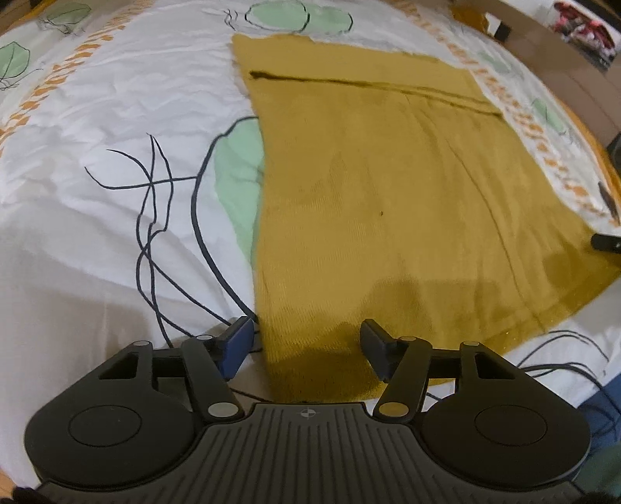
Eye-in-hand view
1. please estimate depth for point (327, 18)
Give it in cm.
It's 45 centimetres away.
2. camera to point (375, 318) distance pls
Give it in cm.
I'd estimate 16 centimetres.
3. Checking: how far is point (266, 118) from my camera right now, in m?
It's about 0.24 metres away.
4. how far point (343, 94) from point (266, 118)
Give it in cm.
roughly 11 centimetres
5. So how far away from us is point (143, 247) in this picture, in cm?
Close to 14 centimetres.
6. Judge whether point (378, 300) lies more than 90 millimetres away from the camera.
yep
